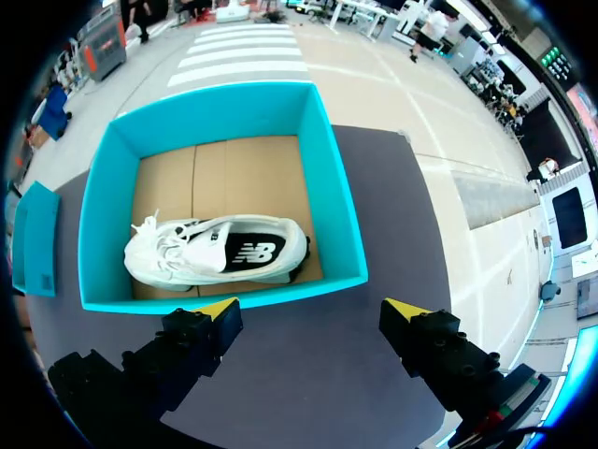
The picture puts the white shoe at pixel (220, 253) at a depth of 0.19 meters.
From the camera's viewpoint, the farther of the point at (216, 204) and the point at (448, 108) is the point at (448, 108).
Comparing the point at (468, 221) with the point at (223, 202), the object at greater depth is the point at (468, 221).
